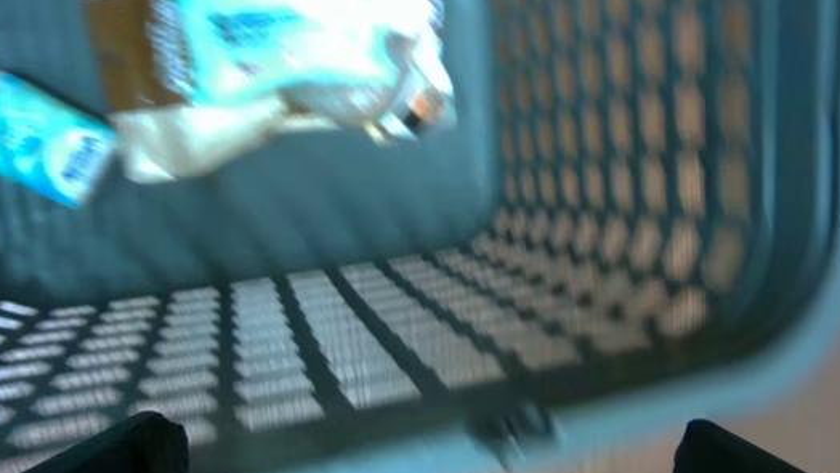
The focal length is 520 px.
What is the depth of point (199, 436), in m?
0.17
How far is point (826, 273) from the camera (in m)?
0.21
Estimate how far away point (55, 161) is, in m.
0.29
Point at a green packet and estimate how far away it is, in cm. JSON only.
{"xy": [12, 130], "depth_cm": 28.7}
